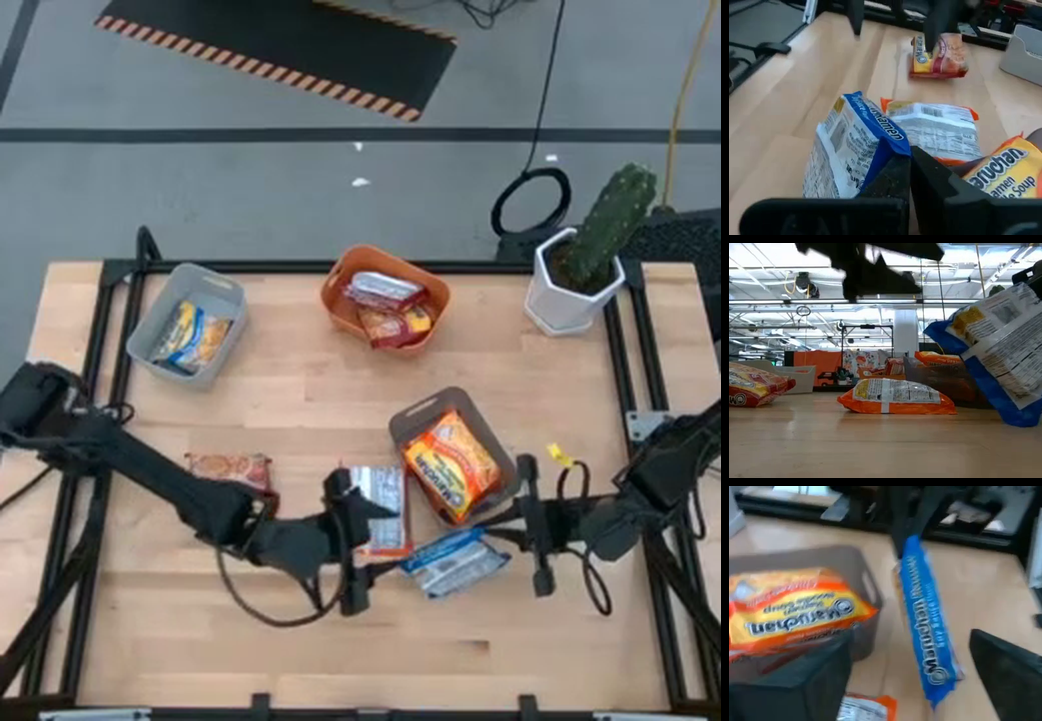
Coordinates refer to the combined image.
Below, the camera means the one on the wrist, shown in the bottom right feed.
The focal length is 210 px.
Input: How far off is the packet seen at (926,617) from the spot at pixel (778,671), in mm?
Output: Around 106 mm, point to point.
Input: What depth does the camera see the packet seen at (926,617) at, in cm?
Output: Its depth is about 15.1 cm.
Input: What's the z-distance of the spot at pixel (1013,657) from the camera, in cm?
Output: It's roughly 7.3 cm from the lens.
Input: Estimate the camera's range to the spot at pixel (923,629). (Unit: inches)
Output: 5.8 in or so.
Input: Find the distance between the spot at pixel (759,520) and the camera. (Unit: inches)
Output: The spot at pixel (759,520) sits about 19.7 in away.
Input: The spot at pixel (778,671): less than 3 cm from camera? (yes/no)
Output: no
